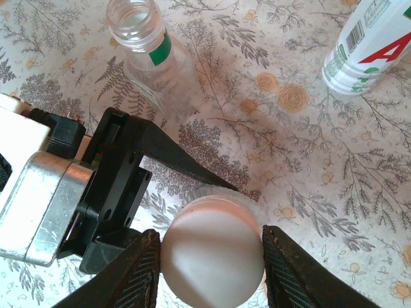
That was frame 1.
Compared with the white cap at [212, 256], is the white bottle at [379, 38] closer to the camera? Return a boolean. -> False
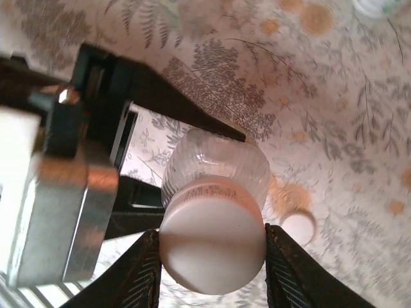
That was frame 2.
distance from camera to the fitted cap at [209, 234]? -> 3.4 inches
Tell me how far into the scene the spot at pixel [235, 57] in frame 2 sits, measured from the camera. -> 12.0 inches
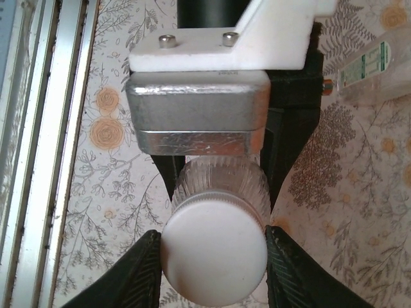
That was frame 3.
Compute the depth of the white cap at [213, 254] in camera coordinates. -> 3.5 inches
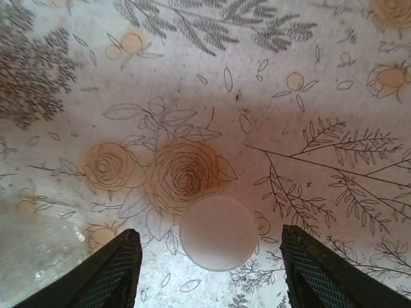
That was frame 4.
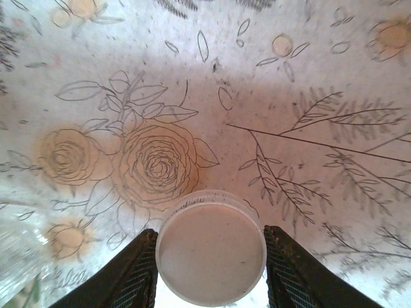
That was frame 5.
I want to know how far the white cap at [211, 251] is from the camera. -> 3.4 inches
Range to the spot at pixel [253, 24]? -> 4.3 inches
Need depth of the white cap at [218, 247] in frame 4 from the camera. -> 4.8 inches
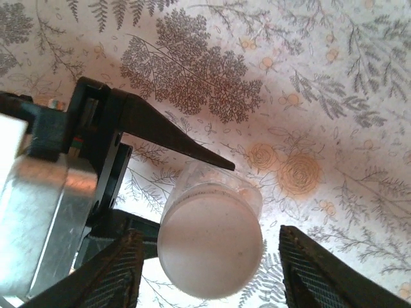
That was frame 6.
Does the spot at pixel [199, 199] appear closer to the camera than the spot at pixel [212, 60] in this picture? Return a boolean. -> True
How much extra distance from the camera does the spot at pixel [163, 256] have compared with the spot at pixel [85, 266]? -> 1.0 inches
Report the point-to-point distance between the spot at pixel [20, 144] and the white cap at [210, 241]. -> 2.7 inches
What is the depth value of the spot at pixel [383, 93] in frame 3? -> 10.9 inches
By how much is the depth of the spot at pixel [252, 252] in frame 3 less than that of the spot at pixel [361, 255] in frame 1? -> 7.1 inches
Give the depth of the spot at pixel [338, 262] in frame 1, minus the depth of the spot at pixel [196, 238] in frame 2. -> 7.1 inches
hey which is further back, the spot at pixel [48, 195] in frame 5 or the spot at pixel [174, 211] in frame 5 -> The spot at pixel [48, 195] in frame 5
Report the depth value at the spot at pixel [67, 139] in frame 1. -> 4.1 inches
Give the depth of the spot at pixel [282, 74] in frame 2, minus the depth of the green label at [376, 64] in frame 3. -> 1.8 inches
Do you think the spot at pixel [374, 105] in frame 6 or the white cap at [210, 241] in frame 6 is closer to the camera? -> The white cap at [210, 241] in frame 6
